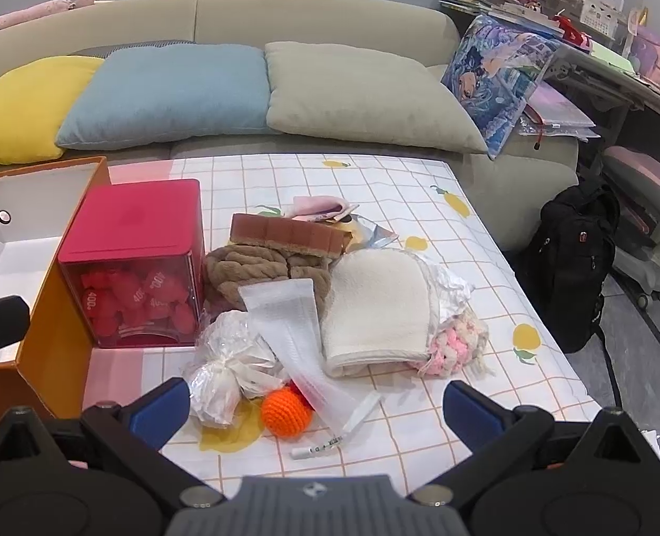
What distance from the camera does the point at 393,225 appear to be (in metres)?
0.56

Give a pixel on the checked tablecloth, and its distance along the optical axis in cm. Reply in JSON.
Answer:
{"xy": [377, 182], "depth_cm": 64.3}

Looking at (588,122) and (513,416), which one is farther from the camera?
(588,122)

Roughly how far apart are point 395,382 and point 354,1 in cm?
135.3

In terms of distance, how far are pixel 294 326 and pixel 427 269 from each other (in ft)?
0.49

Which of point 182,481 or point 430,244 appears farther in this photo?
point 430,244

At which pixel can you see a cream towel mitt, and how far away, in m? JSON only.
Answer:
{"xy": [382, 308], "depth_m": 0.372}

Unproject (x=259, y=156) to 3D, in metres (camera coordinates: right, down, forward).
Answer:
(-0.122, -0.197, 0.671)

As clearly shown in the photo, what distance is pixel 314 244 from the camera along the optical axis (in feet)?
1.30

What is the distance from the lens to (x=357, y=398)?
347 mm

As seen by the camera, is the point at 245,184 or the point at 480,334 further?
the point at 245,184

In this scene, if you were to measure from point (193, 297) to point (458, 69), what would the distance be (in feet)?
3.05

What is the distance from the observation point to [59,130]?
58.7 cm

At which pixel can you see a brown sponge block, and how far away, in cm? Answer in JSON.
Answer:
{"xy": [287, 237], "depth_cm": 40.1}

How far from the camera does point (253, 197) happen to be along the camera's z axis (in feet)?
1.87

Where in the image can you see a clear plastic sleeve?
(293,324)

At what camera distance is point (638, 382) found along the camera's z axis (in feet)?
2.91

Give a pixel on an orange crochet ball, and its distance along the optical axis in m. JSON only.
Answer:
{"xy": [285, 411], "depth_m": 0.292}

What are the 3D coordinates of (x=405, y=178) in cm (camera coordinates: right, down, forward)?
(13.3, -15.7, 67.3)

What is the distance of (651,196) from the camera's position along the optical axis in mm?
1017

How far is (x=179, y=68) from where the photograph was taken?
2.336ft

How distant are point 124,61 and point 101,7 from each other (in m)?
0.62
